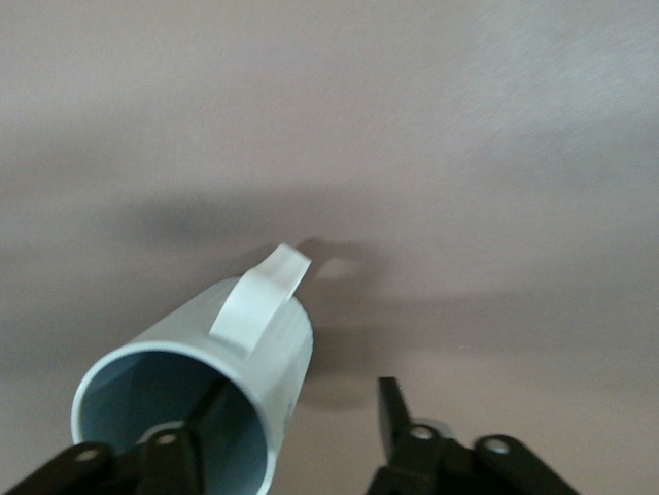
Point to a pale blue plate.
No pale blue plate in view, so I can't say.
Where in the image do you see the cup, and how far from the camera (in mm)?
column 207, row 361, 135 mm
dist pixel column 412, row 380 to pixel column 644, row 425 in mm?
Estimated: 134 mm.
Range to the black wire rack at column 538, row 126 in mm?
There isn't a black wire rack in this view.
